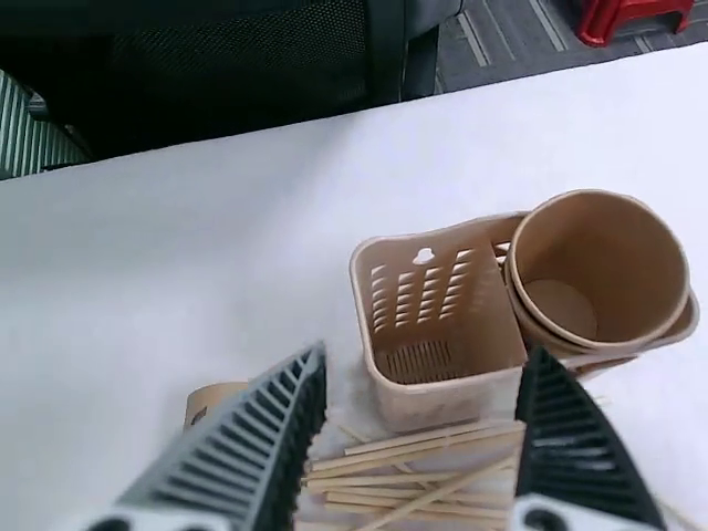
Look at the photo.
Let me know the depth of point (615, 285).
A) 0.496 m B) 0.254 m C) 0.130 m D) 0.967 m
B
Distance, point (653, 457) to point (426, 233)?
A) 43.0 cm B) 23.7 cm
B
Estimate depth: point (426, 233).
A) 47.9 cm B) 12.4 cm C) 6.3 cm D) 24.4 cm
D
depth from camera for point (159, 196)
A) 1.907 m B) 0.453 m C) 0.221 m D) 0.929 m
B
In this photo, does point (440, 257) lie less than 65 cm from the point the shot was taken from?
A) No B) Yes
B
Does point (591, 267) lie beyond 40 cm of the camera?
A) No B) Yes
A
